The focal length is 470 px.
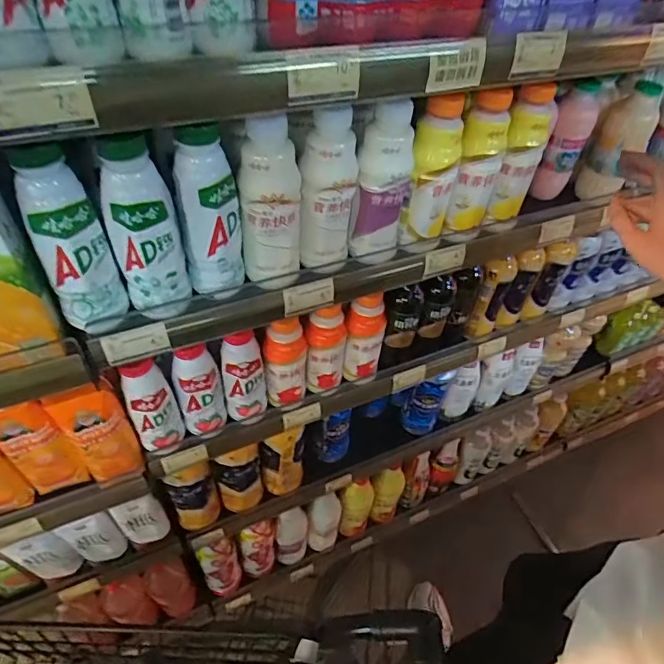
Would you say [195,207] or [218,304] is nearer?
[195,207]

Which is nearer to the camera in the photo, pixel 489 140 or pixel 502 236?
pixel 489 140

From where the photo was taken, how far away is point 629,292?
1.007 meters

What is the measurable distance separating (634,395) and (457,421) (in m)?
0.784

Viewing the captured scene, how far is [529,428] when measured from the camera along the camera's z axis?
133.7 centimetres

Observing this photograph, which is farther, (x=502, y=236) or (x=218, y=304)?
(x=502, y=236)

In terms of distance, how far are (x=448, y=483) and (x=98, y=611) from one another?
91.9cm

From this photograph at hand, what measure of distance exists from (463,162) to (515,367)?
0.634 m

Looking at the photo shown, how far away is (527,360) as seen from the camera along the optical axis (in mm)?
1095

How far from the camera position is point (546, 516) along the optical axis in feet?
4.737

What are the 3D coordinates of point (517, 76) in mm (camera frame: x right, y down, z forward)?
(186, -257, 471)

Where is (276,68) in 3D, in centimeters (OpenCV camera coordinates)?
(-4.5, -21.4, 38.0)

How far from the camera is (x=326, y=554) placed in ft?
4.293

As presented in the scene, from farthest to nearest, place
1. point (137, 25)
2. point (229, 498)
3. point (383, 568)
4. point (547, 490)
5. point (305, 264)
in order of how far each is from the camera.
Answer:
point (547, 490), point (383, 568), point (229, 498), point (305, 264), point (137, 25)

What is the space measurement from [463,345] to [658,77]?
48.5 cm

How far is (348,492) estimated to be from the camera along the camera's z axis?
3.797 feet

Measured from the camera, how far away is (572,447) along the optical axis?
1549mm

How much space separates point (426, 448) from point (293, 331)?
647 mm

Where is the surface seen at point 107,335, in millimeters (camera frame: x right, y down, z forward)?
(-235, 4, 491)

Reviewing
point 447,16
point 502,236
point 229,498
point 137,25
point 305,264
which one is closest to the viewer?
point 137,25

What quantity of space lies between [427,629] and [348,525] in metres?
0.852

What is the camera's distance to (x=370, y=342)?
738mm

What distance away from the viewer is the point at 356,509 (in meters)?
1.212
